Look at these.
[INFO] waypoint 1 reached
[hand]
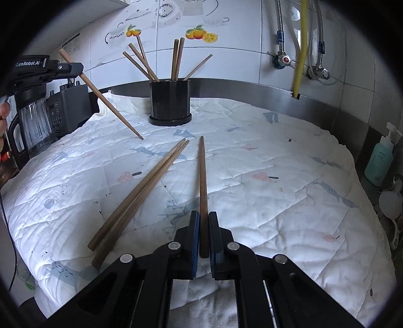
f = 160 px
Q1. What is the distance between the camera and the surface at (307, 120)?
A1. From the look of it, the surface at (307, 120) is 39.7 cm from the camera.

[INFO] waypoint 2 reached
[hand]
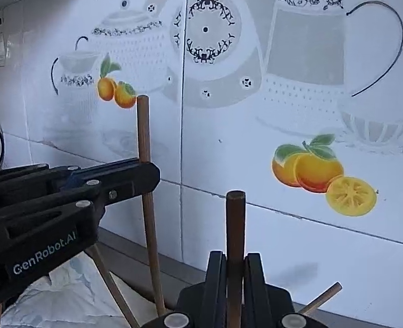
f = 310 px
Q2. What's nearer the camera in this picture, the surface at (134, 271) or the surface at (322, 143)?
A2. Of the surface at (134, 271) and the surface at (322, 143), the camera is closer to the surface at (322, 143).

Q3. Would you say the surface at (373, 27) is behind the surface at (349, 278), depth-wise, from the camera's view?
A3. Nope.

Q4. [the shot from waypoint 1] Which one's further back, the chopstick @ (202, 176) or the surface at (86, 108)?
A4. For the chopstick @ (202, 176) versus the surface at (86, 108), the deeper object is the surface at (86, 108).

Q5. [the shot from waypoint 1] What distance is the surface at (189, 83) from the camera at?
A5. From the look of it, the surface at (189, 83) is 32.8 cm from the camera.

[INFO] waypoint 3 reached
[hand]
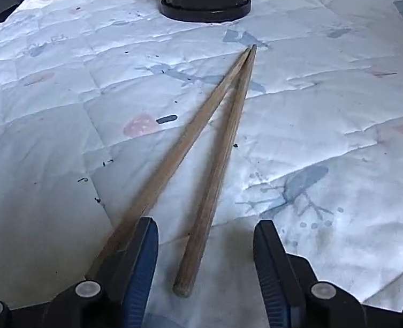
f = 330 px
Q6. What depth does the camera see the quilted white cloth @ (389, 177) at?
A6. Along the camera's viewing axis, the quilted white cloth @ (389, 177) is 15.8 cm out.

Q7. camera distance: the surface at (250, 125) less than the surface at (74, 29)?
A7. Yep.

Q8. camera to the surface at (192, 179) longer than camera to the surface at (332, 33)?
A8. Nope.

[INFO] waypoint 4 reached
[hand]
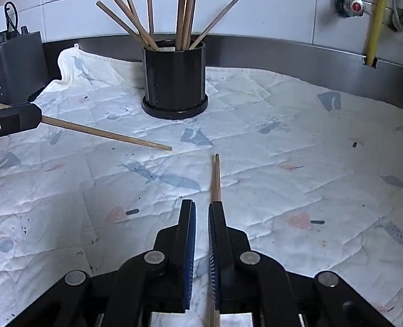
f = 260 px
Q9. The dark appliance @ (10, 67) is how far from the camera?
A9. The z-distance from the camera to the dark appliance @ (10, 67) is 39.1 cm.

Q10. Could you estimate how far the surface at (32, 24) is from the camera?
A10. The surface at (32, 24) appears at a camera distance of 52.1 cm.

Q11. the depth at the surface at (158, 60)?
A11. The distance between the lens and the surface at (158, 60) is 35.3 cm.

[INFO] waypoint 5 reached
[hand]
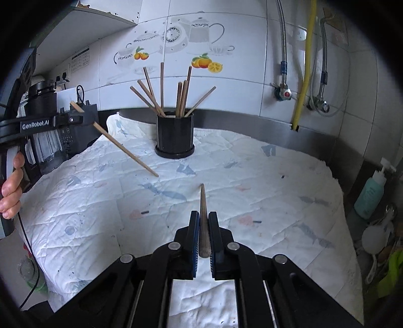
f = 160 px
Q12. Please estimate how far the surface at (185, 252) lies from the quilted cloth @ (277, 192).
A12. The surface at (185, 252) and the quilted cloth @ (277, 192) sit about 28.4 cm from each other.

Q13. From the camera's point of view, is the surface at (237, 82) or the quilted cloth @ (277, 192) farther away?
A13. Given the quilted cloth @ (277, 192) and the surface at (237, 82), the farther one from the lens is the surface at (237, 82).

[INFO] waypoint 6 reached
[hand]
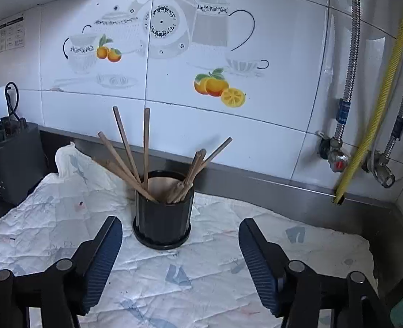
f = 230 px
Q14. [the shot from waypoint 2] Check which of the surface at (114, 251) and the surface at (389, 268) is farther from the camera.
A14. Of the surface at (114, 251) and the surface at (389, 268), the more distant from the viewpoint is the surface at (114, 251).

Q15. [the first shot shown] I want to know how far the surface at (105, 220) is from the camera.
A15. The camera sees the surface at (105, 220) at a depth of 12.9 cm.

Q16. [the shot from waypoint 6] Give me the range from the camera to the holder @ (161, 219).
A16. The holder @ (161, 219) sits 35.9 cm from the camera.

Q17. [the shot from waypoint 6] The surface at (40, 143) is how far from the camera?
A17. Looking through the camera, the surface at (40, 143) is about 45.8 cm away.

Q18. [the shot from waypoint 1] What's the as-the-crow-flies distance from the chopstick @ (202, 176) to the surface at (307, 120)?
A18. Straight-line distance, the chopstick @ (202, 176) to the surface at (307, 120): 44.5 cm.

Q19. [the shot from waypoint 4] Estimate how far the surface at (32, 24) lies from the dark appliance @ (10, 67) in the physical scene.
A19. Taking depth into account, the dark appliance @ (10, 67) and the surface at (32, 24) are 24.5 cm apart.

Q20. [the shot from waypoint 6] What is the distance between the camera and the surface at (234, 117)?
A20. The camera is separated from the surface at (234, 117) by 42.7 cm.

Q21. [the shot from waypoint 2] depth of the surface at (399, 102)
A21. The range from the camera to the surface at (399, 102) is 20.4 cm.

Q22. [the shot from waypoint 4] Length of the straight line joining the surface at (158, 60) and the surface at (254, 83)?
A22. The distance of the surface at (158, 60) from the surface at (254, 83) is about 19.1 cm.

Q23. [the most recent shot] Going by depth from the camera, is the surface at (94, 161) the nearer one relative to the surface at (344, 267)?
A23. Nope.

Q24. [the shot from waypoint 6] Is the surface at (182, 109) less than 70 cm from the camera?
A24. Yep.

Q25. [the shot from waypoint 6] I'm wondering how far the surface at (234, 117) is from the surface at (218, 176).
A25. From the surface at (218, 176) to the surface at (234, 117) it is 12.3 cm.

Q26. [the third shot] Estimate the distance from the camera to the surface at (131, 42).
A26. The camera sees the surface at (131, 42) at a depth of 31.2 cm.

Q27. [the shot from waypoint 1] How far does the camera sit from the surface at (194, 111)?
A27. The surface at (194, 111) has a depth from the camera of 44.2 cm.

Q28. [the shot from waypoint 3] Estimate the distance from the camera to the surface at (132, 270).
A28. The distance from the camera to the surface at (132, 270) is 8.8 cm.

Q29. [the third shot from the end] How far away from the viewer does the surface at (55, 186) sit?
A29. The distance from the camera to the surface at (55, 186) is 26.7 cm.

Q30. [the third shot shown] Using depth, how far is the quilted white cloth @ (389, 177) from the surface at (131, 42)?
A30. Going straight from the quilted white cloth @ (389, 177) to the surface at (131, 42) covers 26.7 cm.

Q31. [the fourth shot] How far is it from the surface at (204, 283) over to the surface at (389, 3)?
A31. The vector from the surface at (204, 283) to the surface at (389, 3) has a length of 54.7 cm.

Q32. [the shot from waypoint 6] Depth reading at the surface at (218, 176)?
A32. The surface at (218, 176) appears at a camera distance of 46.2 cm.

